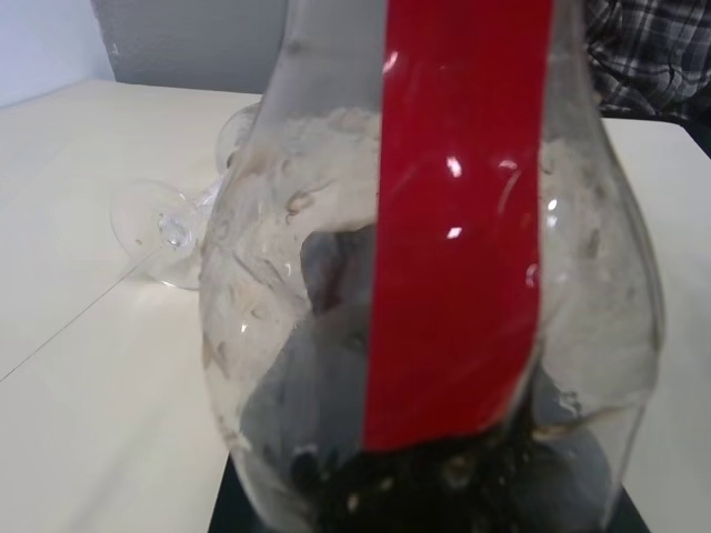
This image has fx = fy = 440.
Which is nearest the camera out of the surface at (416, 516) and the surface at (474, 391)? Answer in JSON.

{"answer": "surface at (416, 516)"}

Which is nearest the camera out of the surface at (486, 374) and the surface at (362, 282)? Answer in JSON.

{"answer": "surface at (486, 374)"}

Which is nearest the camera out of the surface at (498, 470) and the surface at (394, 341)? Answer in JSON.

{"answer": "surface at (498, 470)"}

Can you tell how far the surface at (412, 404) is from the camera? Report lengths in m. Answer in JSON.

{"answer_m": 0.075}

